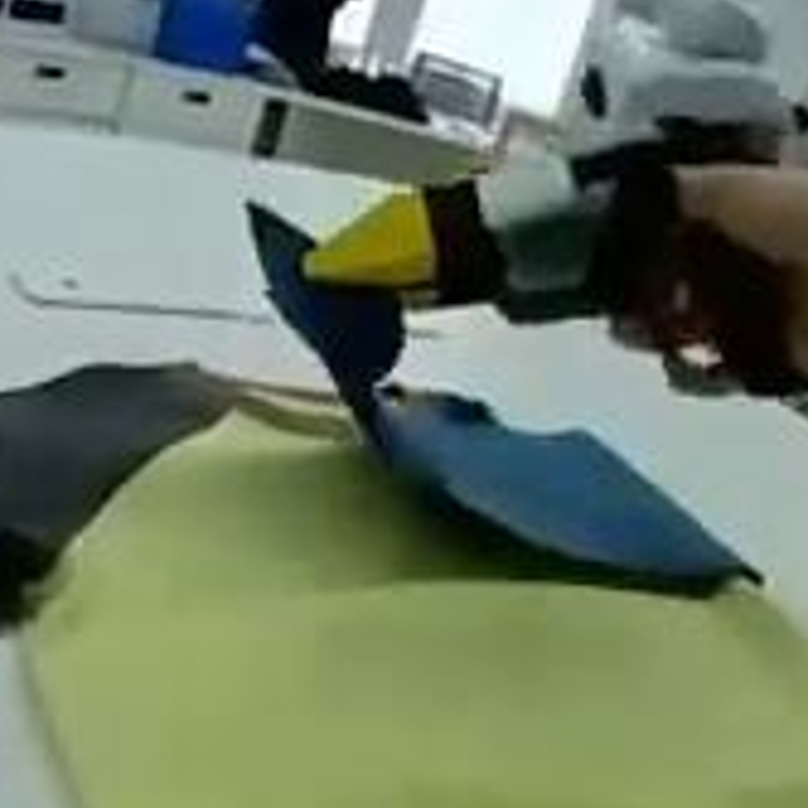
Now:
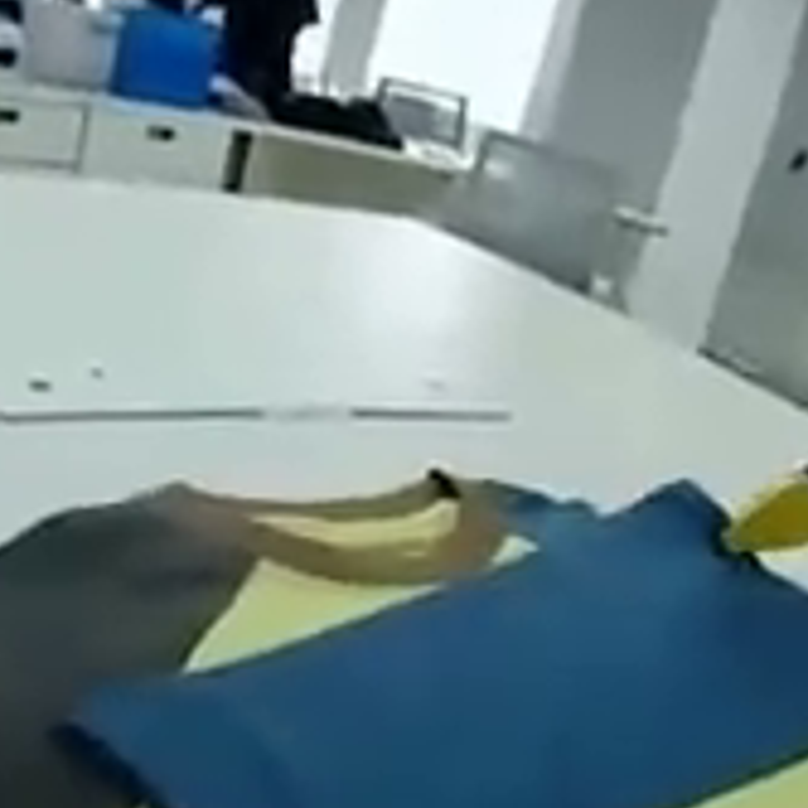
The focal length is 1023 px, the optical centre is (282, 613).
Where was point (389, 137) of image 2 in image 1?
[417, 112]
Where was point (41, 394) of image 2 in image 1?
[74, 289]
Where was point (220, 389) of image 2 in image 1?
[214, 304]
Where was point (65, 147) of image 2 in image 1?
[105, 105]
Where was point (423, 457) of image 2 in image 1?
hidden
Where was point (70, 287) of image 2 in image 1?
[106, 226]
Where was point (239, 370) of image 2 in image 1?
[231, 293]
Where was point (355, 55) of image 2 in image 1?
[397, 30]
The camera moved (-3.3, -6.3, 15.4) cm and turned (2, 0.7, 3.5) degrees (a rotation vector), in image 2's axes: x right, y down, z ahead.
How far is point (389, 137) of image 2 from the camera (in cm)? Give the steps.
Same point in image 1: (417, 112)
Lens distortion: too large to triangulate
Estimated depth ≈ 276.1 cm
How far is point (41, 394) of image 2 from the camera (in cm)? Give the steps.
Same point in image 1: (74, 289)
Lens distortion: too large to triangulate
Estimated depth ≈ 42.4 cm
